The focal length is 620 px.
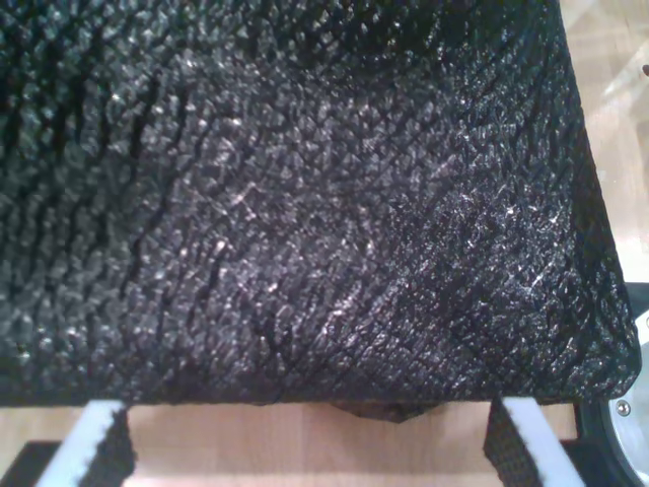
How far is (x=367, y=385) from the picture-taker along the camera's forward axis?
241 mm

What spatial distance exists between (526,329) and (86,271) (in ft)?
0.573

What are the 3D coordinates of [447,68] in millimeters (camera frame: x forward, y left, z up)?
(299, -59, 86)

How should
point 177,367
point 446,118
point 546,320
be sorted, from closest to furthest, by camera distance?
point 177,367, point 546,320, point 446,118

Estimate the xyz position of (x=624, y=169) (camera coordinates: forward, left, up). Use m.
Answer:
(0.397, -0.190, 0.050)

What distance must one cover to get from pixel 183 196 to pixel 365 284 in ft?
0.268

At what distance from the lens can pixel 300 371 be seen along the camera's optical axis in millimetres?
236

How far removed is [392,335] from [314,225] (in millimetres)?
54

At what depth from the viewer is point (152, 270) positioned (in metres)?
0.237

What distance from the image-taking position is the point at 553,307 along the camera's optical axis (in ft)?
0.847

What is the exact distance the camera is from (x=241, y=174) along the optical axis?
0.844ft

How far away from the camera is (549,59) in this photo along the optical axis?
12.49 inches

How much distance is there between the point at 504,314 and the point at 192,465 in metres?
0.166

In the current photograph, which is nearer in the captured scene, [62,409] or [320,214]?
[320,214]

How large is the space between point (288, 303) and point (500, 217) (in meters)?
0.101

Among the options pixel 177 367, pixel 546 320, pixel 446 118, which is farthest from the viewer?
pixel 446 118

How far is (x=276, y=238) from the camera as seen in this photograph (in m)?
0.249

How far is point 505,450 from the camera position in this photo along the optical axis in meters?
0.115

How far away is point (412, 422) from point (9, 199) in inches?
8.60

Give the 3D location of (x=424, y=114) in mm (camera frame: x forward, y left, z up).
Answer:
(285, -45, 62)

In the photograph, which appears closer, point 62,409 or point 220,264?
point 220,264

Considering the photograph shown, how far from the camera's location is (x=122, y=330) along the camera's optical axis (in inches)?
9.02

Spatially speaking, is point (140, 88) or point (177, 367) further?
point (140, 88)
